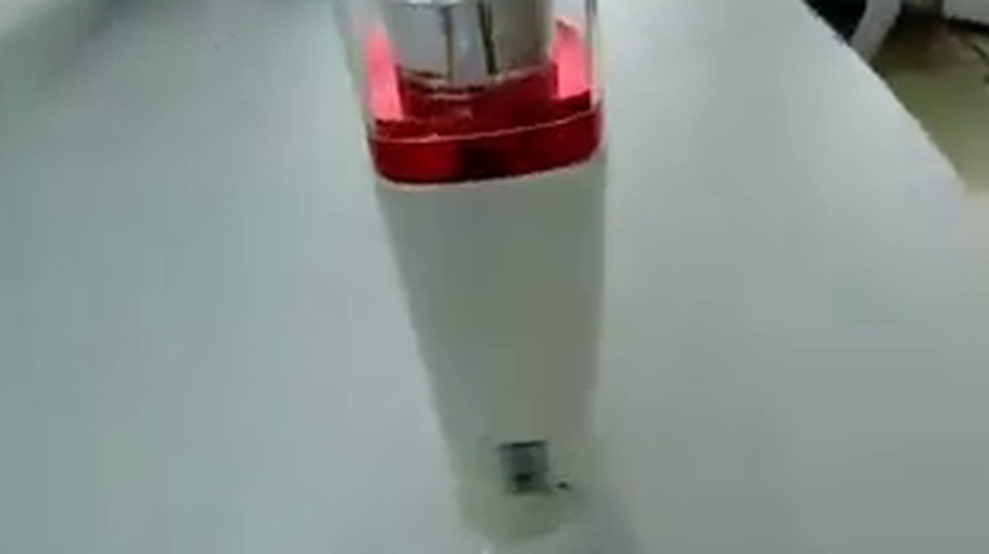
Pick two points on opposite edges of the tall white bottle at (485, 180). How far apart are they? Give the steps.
Actual size ≈ 3.6 cm
Opposite edges: (380, 205), (603, 154)
Size in the image = √((603 − 380)² + (205 − 154)²) = 229 px
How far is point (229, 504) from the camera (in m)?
0.20
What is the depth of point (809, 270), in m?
0.23
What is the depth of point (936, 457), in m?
0.18
